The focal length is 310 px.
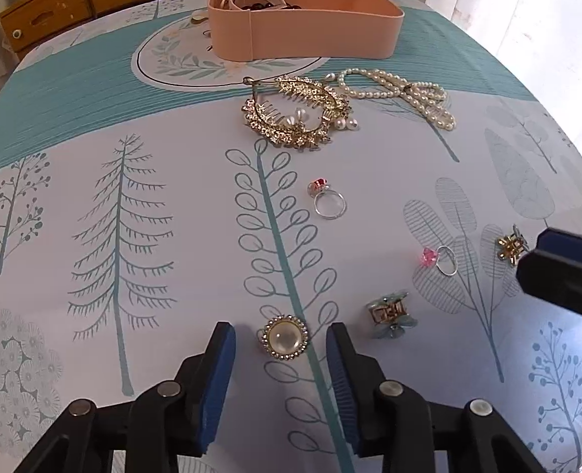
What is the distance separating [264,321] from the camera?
12.9 centimetres

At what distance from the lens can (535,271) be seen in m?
0.088

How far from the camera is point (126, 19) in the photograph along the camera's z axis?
0.302m

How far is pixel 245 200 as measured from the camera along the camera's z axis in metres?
0.158

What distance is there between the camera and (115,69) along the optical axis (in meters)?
0.229

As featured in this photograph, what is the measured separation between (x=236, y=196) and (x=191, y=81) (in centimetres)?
12.5

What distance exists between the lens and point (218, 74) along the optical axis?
216 millimetres

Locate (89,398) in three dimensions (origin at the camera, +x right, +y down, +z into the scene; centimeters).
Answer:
(-9.3, 7.4, 10.5)

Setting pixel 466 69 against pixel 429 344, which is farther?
pixel 466 69

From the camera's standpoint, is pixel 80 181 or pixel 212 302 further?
pixel 80 181

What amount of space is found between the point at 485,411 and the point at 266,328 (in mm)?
91

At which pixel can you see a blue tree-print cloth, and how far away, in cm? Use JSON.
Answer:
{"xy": [90, 143], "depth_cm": 17.9}

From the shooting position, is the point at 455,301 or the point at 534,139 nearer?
the point at 455,301

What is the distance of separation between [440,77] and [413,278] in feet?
0.692

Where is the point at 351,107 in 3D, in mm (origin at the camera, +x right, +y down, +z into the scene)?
(41, -88, 194)

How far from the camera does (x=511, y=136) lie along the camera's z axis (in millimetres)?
204

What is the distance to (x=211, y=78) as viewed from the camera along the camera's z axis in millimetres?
213

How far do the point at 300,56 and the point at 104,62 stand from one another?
0.203 meters
